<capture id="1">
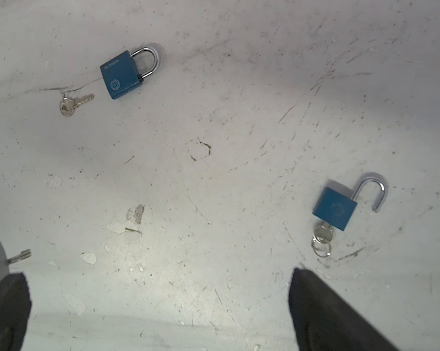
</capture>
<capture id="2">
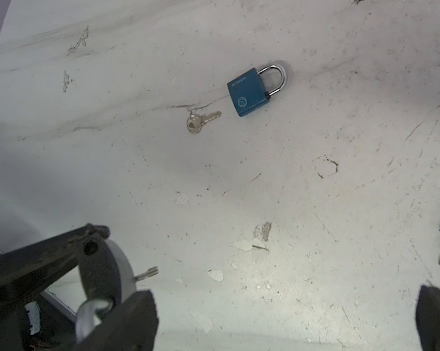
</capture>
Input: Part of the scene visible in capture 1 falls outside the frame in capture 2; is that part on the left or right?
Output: right
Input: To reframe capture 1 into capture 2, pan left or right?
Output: left
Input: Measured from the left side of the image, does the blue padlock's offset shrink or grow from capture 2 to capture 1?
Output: shrink
